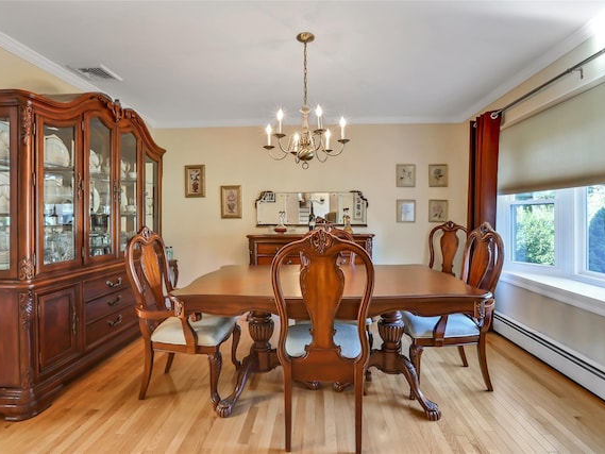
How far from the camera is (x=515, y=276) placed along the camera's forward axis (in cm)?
286

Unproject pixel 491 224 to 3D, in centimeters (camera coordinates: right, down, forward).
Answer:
(187, -2, 307)

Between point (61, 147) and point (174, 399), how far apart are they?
1.85 m

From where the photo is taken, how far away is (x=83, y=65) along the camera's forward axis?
264 centimetres

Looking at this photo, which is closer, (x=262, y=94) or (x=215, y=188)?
(x=262, y=94)

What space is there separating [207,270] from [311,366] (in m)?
2.88

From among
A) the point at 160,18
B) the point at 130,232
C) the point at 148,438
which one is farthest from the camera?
the point at 130,232

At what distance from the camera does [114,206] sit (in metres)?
2.72

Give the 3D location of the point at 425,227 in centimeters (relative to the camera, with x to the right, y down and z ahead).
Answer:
(155, 0, 394)

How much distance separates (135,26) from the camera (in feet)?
6.83

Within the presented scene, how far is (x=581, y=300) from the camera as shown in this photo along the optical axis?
6.90ft

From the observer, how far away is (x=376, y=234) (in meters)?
3.98

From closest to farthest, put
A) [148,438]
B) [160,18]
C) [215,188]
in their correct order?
[148,438] < [160,18] < [215,188]

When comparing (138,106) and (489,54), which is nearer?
(489,54)

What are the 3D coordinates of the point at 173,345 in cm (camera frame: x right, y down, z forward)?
(-78, 72, 195)

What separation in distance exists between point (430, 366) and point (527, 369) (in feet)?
2.34

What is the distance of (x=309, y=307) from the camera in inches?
59.9

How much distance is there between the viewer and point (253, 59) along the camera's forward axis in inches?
97.6

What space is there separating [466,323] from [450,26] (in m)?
1.95

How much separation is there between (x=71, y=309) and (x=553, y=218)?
381cm

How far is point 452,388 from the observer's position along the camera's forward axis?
2.10 m

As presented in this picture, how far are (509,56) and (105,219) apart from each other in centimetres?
350
